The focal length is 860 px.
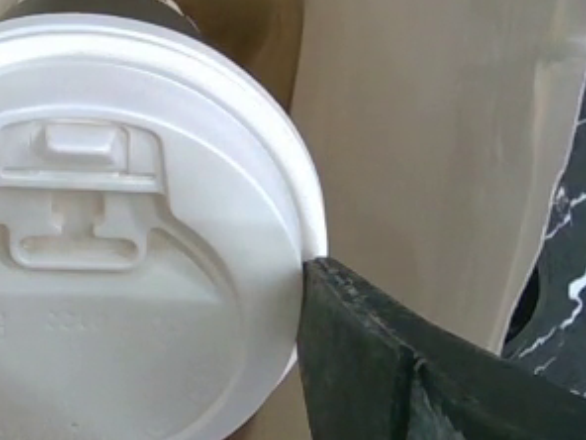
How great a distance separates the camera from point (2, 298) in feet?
0.454

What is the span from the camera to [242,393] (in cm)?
15.5

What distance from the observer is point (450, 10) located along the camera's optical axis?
21.0 cm

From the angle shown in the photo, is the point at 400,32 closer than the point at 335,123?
Yes

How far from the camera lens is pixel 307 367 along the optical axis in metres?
0.142

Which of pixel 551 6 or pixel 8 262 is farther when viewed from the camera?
pixel 551 6

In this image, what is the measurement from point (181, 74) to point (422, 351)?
0.185 feet

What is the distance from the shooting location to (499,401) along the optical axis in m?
0.090

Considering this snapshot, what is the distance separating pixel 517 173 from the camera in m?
0.176

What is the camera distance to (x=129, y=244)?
13.9 centimetres

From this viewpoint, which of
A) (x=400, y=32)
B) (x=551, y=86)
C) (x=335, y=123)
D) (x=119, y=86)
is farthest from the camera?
(x=335, y=123)

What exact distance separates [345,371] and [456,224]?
0.079 meters

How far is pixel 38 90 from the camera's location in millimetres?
123

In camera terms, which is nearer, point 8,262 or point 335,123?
point 8,262

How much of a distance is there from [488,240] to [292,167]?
0.184 ft

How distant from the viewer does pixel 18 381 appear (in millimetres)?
146

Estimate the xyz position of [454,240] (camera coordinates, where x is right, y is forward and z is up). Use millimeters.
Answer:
(33, 193, -4)

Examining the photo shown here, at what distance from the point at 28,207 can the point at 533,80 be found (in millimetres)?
101

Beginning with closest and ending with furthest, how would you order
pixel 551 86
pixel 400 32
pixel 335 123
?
1. pixel 551 86
2. pixel 400 32
3. pixel 335 123

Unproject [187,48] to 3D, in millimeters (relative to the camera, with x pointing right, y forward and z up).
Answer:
(-17, 135, 27)

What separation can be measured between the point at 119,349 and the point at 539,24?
101mm

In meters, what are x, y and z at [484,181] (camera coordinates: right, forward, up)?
(0.038, 0.186, 0.008)

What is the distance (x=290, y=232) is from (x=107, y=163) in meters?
0.032
